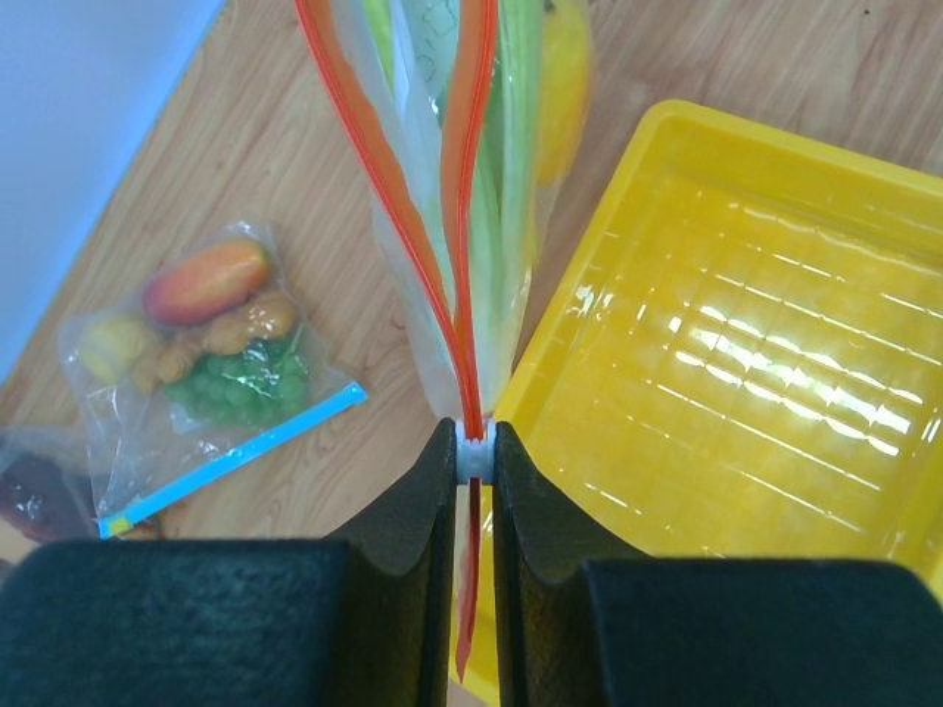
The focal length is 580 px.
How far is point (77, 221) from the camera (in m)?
0.547
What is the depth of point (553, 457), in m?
0.394
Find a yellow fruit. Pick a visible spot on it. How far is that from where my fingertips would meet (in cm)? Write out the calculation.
Where the fingertips would meet: pixel (477, 437), depth ≈ 14.9 cm
Yellow fruit: pixel (112, 342), depth ≈ 43.6 cm
Forward = object depth − fingertip depth = 43.6 − 14.9 = 28.7 cm
Right of the fingertips ≈ -28.1 cm
Down from the fingertips ≈ -3.2 cm
Total distance = √(forward² + right² + down²) = √(28.7² + (-28.1)² + (-3.2)²) = 40.3 cm
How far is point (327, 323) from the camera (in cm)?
46.0
